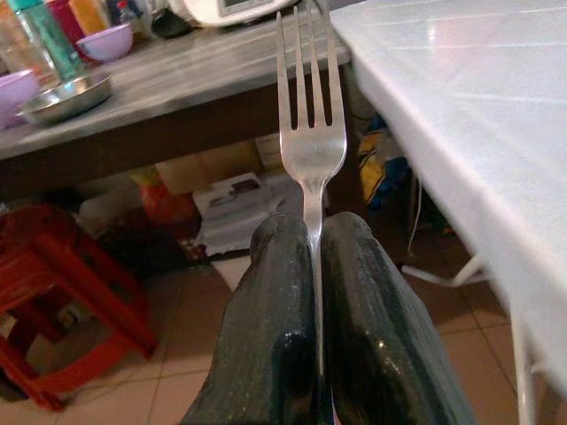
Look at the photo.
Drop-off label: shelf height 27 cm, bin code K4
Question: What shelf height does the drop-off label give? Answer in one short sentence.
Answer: The label gives a shelf height of 27 cm.

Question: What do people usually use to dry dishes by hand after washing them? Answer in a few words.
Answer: A dish towel.

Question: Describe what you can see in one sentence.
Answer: A metal fork is held upright between two dark gripper fingers in a room with a white table on the right, a red stool on the left, and a counter with bowls and bottles behind.

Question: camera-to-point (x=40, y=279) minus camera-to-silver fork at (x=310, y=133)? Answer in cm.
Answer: about 73.4 centimetres

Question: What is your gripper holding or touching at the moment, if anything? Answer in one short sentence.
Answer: My gripper is holding a silver metal fork.

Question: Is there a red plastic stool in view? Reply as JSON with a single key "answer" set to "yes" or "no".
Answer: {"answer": "yes"}

